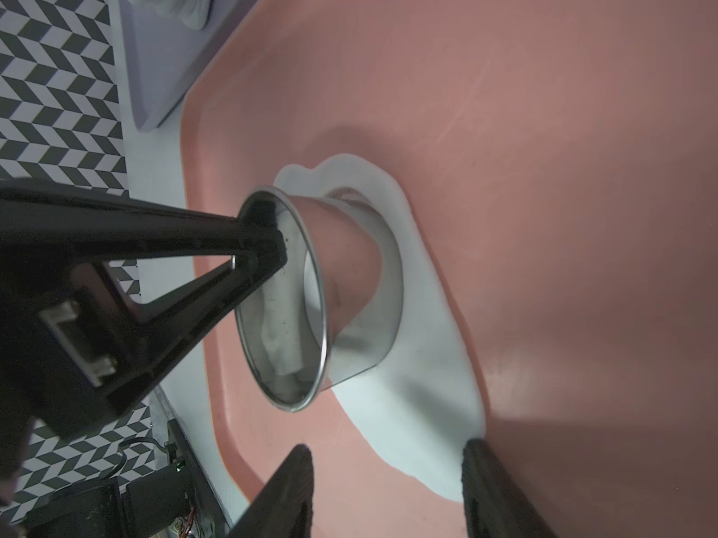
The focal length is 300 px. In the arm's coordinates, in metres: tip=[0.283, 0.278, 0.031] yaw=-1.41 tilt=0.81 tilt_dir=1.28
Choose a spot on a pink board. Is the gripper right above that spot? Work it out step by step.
Pink board: at (569, 131)
Spot straight below the gripper: (413, 425)
Gap right in the image ≈ 0.040 m
Gap up in the image ≈ 0.086 m
Image right, in the arm's axes = (cos(yaw), sin(yaw)) = (cos(-1.41), sin(-1.41)) = (0.160, -0.987)
Image up, in the arm's axes = (-sin(yaw), cos(yaw)) = (0.987, 0.160)
Move = gap right × image right + gap up × image up = 0.040 × (0.160, -0.987) + 0.086 × (0.987, 0.160) = (0.091, -0.026) m
Target = tip + move = (0.283, 0.278) + (0.091, -0.026) = (0.374, 0.252) m
Length of the move = √(0.091² + (-0.026)²) = 0.095 m
Lined up (within 0.02 m)? 0.095 ≥ 0.02, so no
